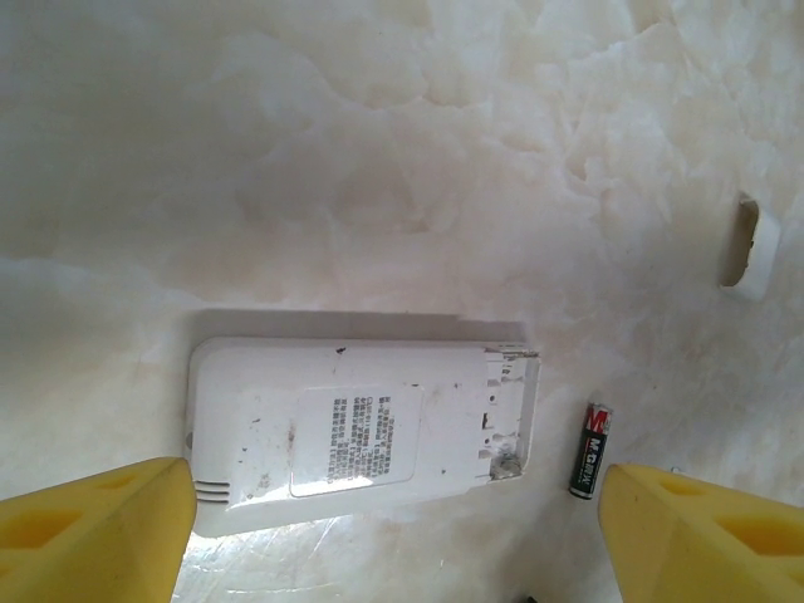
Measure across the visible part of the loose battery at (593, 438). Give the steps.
True size ~ 4.4 cm
Edges: (579, 498), (601, 405)
Size in the image = sqrt((601 - 579)**2 + (498 - 405)**2) = 96 px
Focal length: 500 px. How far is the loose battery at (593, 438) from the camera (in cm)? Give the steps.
Distance from the camera = focal length * true size / size in the image = 500 * 4.4 / 96 = 22.9 cm
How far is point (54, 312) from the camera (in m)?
0.119
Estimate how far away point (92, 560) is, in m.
0.064
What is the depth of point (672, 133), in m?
0.243
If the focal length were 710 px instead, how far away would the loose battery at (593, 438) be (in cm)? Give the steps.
Distance from the camera = focal length * true size / size in the image = 710 * 4.4 / 96 = 32.5 cm
